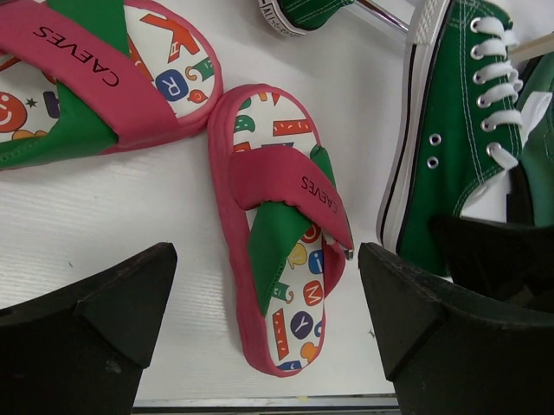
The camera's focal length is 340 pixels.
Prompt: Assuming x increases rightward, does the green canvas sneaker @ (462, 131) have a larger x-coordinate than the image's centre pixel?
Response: yes

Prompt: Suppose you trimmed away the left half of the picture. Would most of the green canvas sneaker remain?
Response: yes

